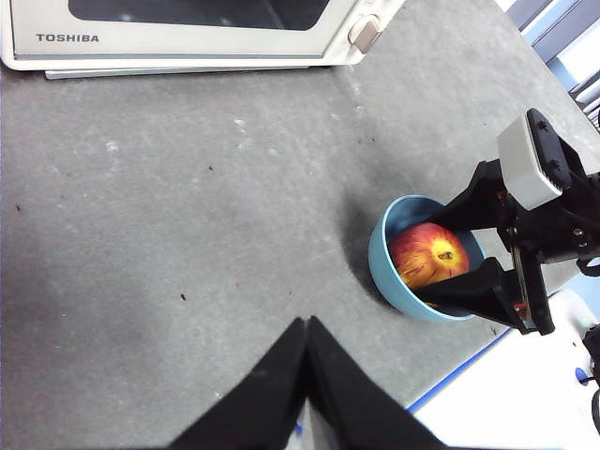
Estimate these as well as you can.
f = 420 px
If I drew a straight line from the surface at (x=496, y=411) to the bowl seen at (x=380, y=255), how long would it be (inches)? approximately 7.6 inches
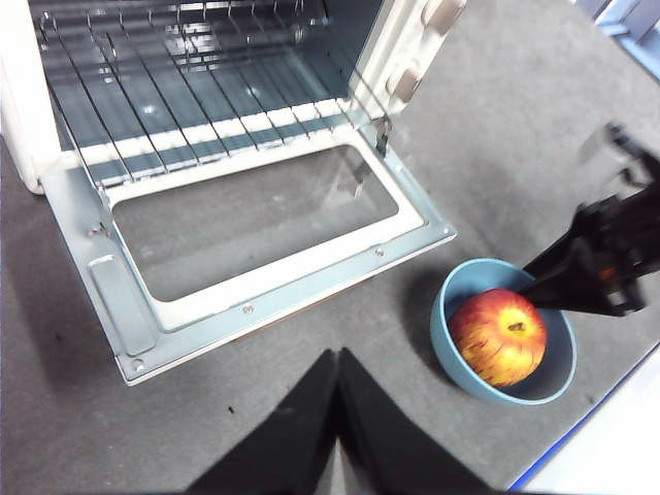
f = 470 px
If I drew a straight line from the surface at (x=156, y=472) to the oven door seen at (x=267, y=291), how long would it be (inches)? approximately 5.2 inches
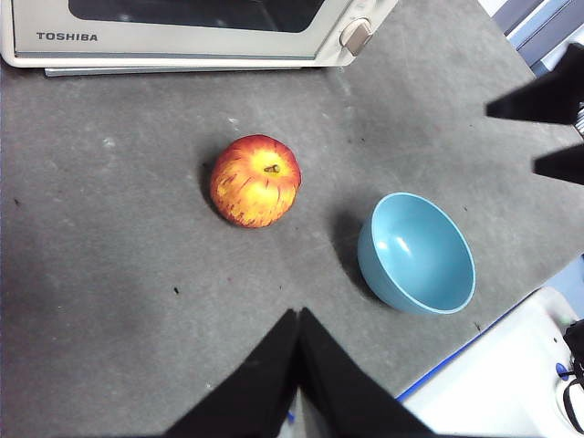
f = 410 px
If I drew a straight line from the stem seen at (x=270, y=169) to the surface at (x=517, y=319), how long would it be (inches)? approximately 14.1 inches
